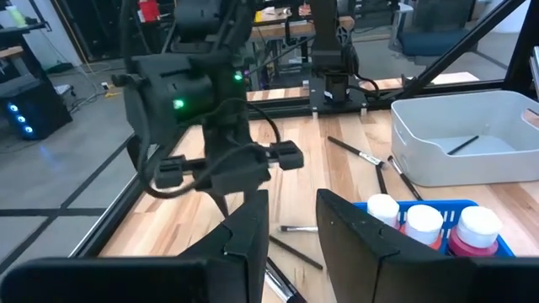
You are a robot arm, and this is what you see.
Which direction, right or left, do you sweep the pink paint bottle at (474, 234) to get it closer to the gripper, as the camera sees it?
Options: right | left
left
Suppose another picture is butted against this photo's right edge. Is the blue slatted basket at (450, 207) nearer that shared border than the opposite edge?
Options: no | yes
yes
